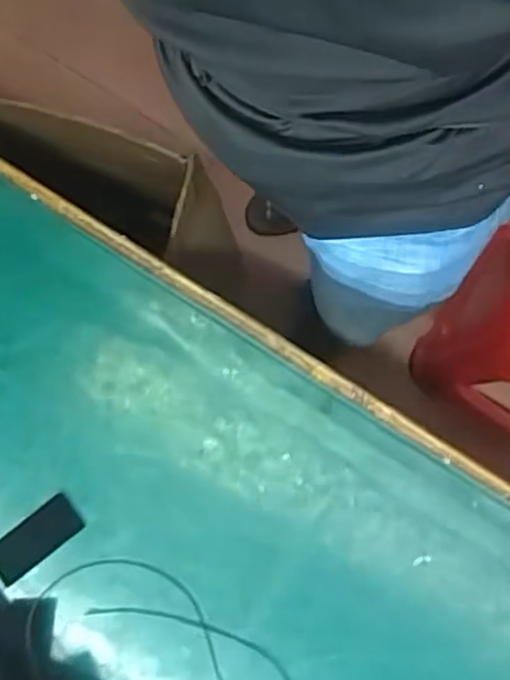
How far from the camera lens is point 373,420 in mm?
548

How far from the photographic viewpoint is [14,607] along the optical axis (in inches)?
21.36

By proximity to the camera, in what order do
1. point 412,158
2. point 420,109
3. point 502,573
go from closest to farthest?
1. point 420,109
2. point 412,158
3. point 502,573

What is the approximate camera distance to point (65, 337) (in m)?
0.572

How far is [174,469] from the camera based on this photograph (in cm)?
55.2

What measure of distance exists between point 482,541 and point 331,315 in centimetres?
37.0

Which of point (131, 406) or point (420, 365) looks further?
point (420, 365)

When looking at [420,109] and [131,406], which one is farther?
[131,406]

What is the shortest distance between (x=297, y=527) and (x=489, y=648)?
0.551 ft

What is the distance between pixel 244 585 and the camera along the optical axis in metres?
0.537

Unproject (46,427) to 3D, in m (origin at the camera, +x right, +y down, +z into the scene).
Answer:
(-0.167, 0.068, 0.563)

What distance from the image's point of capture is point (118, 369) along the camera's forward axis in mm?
561

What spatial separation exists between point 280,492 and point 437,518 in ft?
0.410

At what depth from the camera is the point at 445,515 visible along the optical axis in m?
0.537

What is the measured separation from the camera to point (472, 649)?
52.4 cm

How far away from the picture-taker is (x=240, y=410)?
550mm

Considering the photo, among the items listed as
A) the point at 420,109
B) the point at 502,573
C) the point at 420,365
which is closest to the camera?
the point at 420,109

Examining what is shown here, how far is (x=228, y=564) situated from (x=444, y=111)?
1.205ft

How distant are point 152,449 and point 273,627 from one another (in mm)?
163

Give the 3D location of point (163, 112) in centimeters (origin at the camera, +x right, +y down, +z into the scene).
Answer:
(-19.6, -49.4, 143.5)

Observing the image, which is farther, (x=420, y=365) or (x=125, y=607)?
(x=420, y=365)

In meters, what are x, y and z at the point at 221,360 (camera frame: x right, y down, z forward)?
(-0.026, 0.015, 0.556)

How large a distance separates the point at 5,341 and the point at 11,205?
11.9cm
